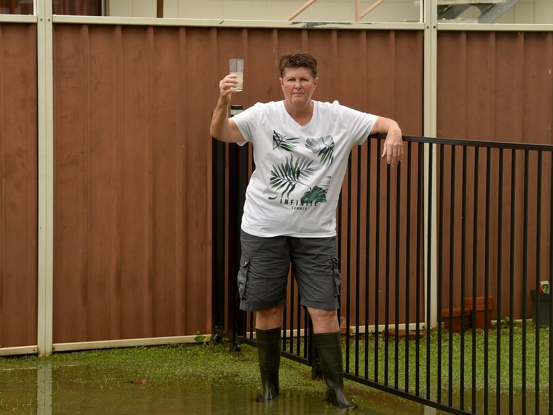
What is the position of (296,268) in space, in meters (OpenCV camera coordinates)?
(0.11, 0.32, 7.66)

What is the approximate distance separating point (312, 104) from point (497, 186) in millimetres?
3914

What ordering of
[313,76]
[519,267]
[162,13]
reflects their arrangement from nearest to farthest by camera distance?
[313,76] < [519,267] < [162,13]

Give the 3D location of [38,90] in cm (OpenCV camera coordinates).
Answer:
(-158, -78, 958)

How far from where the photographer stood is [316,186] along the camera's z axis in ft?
23.6

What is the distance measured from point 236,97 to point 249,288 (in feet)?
9.53

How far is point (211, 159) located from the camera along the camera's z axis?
1023 centimetres

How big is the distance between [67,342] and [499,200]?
4361 millimetres

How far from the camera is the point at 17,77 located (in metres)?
9.52

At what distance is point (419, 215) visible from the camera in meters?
7.64

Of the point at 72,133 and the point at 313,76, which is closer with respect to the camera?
the point at 313,76

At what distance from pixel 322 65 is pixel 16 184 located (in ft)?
7.90

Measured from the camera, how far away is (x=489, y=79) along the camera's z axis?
11.0m

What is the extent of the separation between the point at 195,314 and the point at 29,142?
70.1 inches

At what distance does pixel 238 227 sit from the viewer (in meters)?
9.69

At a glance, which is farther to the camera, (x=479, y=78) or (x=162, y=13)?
(x=162, y=13)

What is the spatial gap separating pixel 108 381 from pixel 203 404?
1.02 metres

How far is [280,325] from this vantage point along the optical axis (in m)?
7.92

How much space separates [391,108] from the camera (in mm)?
10734

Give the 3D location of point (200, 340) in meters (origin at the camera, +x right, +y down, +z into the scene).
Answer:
(-0.54, 0.94, 10.26)

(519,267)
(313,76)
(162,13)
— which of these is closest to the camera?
(313,76)

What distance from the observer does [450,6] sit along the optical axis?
1792 cm
